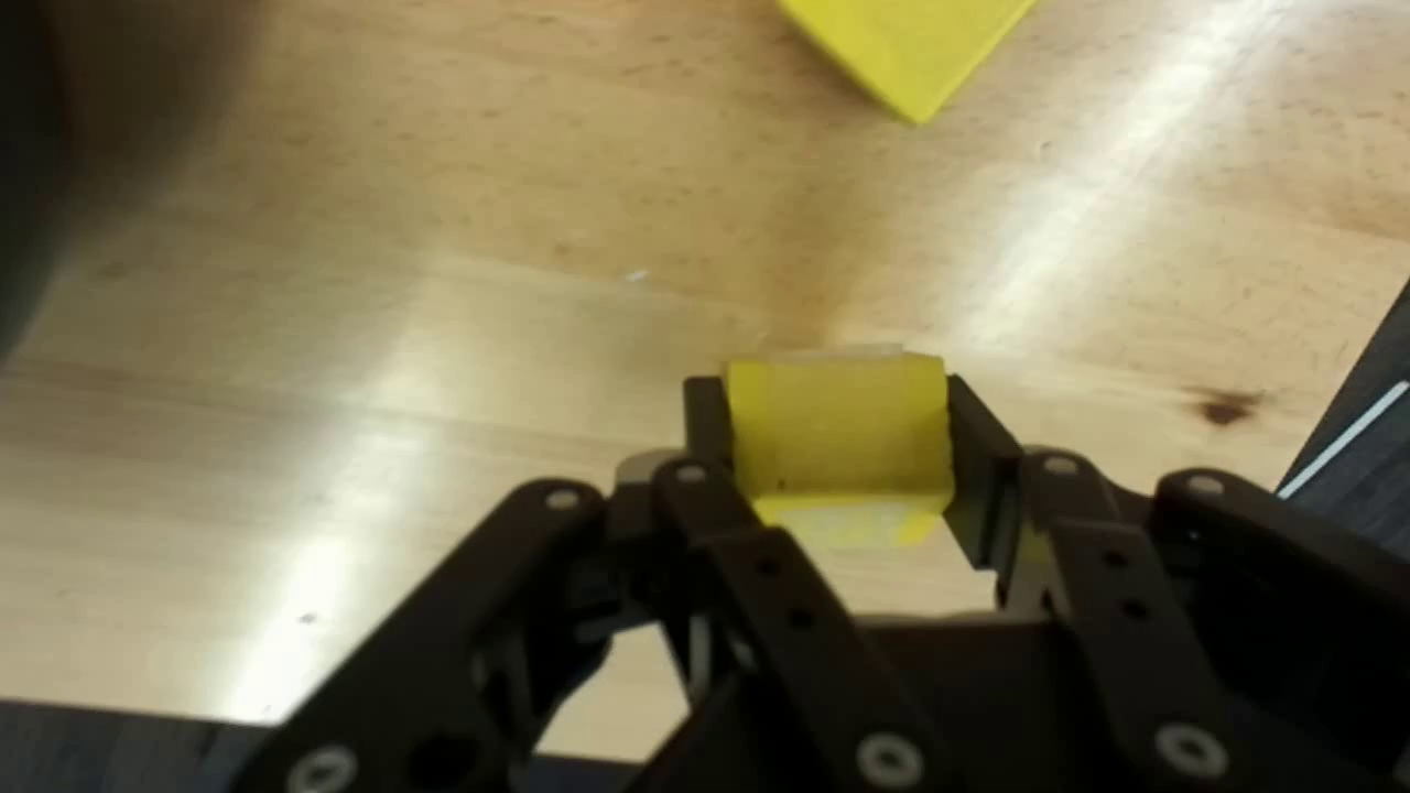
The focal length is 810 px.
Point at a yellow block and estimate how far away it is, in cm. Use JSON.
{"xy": [839, 416], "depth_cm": 15.1}
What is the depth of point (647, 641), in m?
0.250
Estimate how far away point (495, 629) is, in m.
0.091
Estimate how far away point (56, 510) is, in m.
0.233
